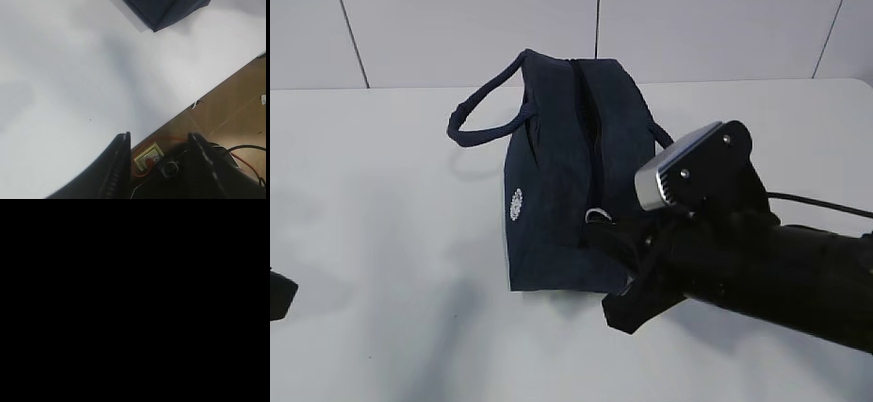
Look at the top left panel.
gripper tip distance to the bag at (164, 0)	0.22 meters
